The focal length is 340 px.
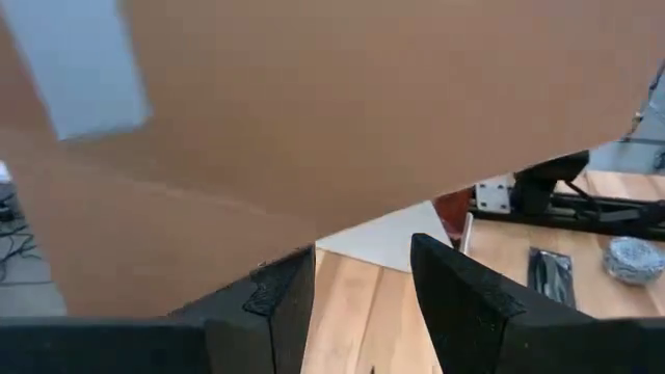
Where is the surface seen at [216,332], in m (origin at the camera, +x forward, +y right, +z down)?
(0.036, -0.013, 0.015)

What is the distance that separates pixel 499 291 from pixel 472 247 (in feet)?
1.631

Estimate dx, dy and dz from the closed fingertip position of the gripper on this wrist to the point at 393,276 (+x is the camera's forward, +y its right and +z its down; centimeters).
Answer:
(38.2, 7.5, 10.8)

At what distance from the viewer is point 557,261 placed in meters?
0.483

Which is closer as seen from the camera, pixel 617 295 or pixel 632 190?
pixel 617 295

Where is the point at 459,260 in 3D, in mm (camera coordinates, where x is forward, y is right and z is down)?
(83, 31, 17)

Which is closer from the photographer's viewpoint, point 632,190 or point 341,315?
point 341,315

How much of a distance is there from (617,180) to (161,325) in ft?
2.661

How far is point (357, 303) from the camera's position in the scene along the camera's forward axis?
46.0 cm

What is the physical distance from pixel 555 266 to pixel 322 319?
0.339 metres

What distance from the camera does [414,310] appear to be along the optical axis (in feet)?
1.465

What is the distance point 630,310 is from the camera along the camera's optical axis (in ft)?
1.382

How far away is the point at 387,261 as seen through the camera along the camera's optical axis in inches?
19.77

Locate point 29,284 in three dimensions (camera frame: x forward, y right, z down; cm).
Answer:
(164.2, -150.9, 46.4)

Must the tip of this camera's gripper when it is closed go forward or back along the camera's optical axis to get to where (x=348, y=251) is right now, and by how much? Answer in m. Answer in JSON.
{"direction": "forward", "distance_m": 0.418}

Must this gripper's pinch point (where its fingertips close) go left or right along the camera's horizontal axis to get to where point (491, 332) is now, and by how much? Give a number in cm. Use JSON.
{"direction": "right", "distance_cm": 1.9}

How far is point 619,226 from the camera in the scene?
0.509m

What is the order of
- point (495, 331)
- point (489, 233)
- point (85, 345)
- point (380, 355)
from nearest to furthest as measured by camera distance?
1. point (85, 345)
2. point (495, 331)
3. point (380, 355)
4. point (489, 233)

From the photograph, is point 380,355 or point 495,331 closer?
point 495,331

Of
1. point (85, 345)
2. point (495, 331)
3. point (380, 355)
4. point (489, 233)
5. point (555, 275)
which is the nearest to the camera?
point (85, 345)

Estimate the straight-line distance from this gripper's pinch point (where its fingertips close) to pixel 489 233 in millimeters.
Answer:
500

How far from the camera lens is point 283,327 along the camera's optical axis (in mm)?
64

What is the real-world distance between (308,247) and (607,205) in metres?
0.640

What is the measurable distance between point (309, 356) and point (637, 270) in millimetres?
435

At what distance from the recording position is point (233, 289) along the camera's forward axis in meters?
0.067

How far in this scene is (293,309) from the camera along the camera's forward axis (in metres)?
0.072
